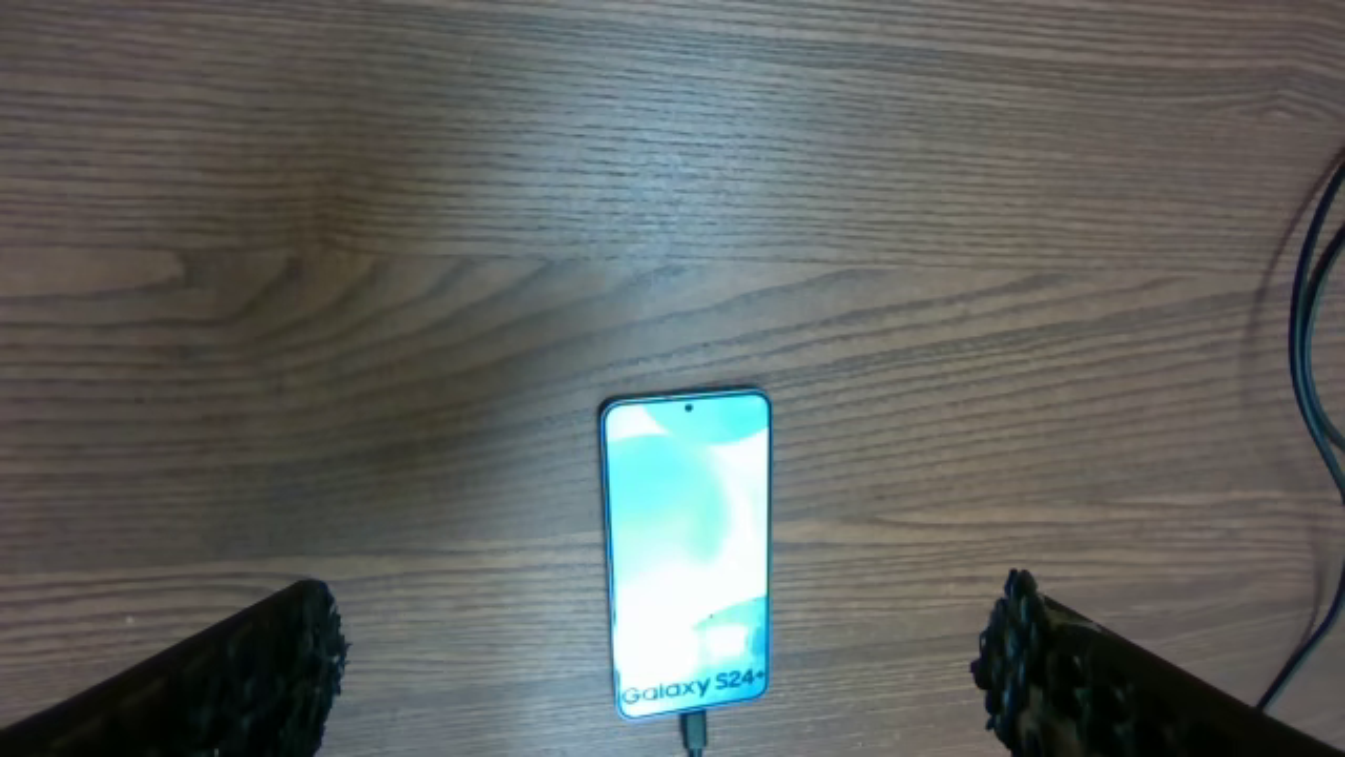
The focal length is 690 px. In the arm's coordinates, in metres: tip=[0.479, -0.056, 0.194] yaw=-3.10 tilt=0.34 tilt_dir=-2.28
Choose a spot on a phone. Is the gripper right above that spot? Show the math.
Phone: pixel (684, 440)
Going straight down, the gripper lands at: (562, 361)
Error right in the picture ≈ 0.050 m
Error up in the picture ≈ -0.035 m
Picture right, in the arm's axes = (cos(yaw), sin(yaw)) = (cos(-3.10), sin(-3.10)) = (-0.999, -0.042)
Picture up, in the arm's axes = (-sin(yaw), cos(yaw)) = (0.042, -0.999)
Move = error right * picture right + error up * picture up = 0.050 * (-0.999, -0.042) + (-0.035) * (0.042, -0.999) = (-0.051, 0.033) m
Target = tip + move = (0.479, -0.056) + (-0.051, 0.033) = (0.428, -0.023) m
Length of the move = sqrt((-0.051)^2 + 0.033^2) = 0.061 m
Lined up (within 0.02 m)? 0.061 >= 0.02, so no
